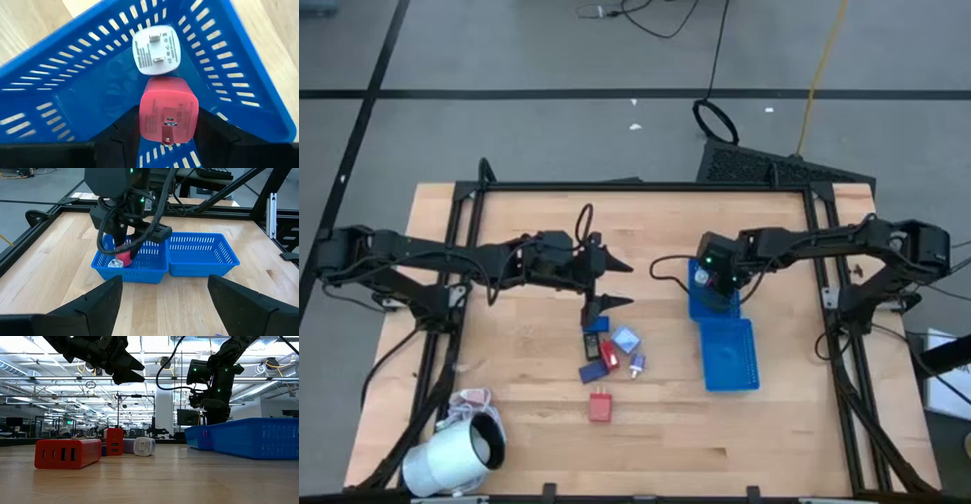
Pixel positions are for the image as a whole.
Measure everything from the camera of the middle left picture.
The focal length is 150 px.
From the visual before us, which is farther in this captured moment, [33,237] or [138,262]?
[33,237]

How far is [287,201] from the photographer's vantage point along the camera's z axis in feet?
8.611

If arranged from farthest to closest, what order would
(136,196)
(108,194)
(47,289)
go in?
(47,289)
(136,196)
(108,194)

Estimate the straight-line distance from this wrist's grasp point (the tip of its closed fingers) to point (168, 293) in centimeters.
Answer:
22.2

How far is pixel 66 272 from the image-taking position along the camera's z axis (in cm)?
35.0

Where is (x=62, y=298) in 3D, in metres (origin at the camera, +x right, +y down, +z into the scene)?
(-0.177, 0.090, 0.301)

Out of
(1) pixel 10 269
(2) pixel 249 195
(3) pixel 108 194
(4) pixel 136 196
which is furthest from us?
(2) pixel 249 195

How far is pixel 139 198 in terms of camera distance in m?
0.263

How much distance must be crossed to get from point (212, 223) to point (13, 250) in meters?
0.596

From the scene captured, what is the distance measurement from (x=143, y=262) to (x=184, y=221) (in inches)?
9.92

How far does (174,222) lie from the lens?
0.533 metres

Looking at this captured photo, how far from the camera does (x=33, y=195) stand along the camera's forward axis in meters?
2.528

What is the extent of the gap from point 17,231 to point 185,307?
2254 mm

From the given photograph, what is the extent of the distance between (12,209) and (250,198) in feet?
12.821

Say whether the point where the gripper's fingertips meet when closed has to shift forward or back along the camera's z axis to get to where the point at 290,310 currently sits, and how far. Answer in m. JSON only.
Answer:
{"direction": "back", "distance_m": 0.052}

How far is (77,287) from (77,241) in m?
0.164

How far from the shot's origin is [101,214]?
9.49 inches

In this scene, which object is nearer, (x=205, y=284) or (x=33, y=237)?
(x=205, y=284)

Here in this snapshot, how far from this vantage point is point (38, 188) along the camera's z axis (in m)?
2.747

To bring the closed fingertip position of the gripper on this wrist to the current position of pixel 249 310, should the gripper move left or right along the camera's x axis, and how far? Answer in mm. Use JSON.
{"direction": "right", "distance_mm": 34}

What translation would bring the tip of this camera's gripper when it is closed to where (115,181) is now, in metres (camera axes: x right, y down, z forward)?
(-0.052, -0.107, 0.074)

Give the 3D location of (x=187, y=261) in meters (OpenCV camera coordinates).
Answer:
(0.094, 0.019, 0.392)

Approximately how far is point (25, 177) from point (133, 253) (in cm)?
407.0

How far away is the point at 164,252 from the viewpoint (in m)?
0.349

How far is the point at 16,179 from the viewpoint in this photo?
9.891ft

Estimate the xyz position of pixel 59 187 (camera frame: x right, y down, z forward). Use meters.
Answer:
(-1.699, -1.233, 2.808)

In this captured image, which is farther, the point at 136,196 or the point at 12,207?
the point at 12,207
